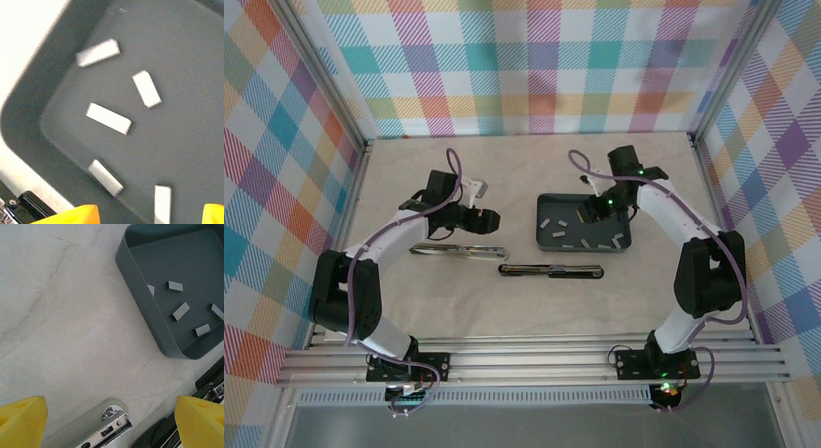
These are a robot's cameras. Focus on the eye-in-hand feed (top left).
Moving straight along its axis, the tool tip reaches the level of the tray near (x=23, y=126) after 125 mm.
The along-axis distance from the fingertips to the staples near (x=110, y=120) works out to 124 mm.
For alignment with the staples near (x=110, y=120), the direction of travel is left.
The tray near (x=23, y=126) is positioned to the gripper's left.
